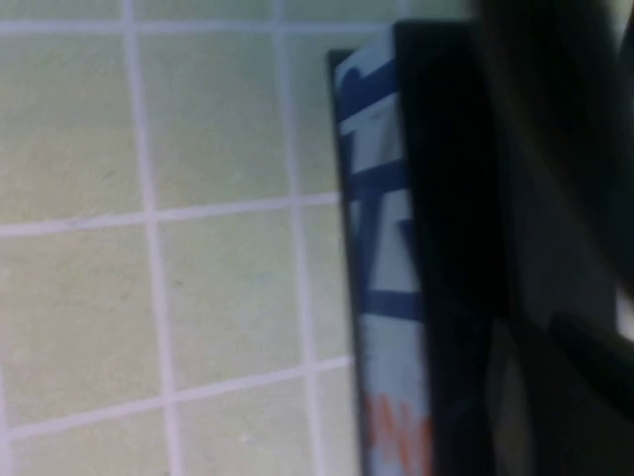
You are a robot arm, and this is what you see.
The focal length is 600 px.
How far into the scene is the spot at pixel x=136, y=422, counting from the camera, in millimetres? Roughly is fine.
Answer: The scene depth at the spot at pixel x=136, y=422 is 159 mm.
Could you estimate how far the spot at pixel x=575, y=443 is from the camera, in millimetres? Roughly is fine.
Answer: Looking through the camera, the spot at pixel x=575, y=443 is about 72 mm away.
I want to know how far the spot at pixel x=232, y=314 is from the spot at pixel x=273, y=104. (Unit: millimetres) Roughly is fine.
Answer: The segment joining the spot at pixel x=232, y=314 and the spot at pixel x=273, y=104 has a length of 60 mm.
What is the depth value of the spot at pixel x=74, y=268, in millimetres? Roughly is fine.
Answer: The spot at pixel x=74, y=268 has a depth from the camera of 153 mm.
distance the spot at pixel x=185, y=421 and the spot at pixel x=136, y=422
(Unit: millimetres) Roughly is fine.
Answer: The actual distance between the spot at pixel x=185, y=421 and the spot at pixel x=136, y=422 is close to 13 mm.
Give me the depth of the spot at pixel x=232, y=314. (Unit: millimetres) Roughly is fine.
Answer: The picture puts the spot at pixel x=232, y=314 at a depth of 167 mm.
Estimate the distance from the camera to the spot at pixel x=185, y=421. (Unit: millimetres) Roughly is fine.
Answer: The distance between the lens and the spot at pixel x=185, y=421 is 163 mm.
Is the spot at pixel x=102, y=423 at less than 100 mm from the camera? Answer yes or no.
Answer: no
